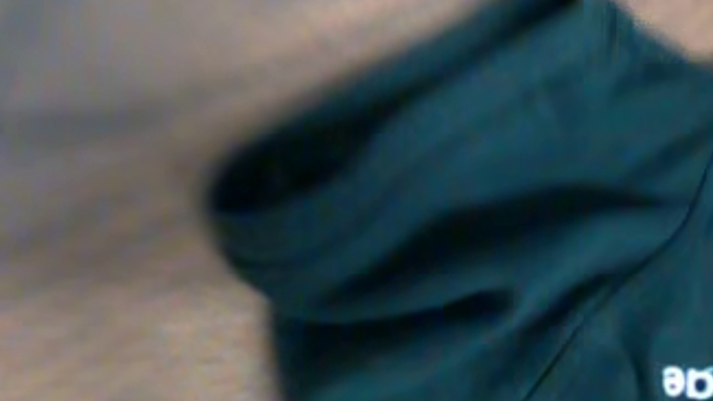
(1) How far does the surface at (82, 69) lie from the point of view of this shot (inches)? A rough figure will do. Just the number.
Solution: 8
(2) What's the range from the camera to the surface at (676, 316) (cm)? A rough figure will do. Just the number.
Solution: 20
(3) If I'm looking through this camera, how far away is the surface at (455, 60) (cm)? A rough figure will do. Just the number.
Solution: 22
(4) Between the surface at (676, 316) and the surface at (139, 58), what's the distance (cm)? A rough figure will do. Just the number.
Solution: 17
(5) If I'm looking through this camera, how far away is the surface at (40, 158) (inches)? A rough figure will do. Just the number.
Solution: 8
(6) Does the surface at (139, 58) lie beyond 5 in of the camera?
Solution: Yes.
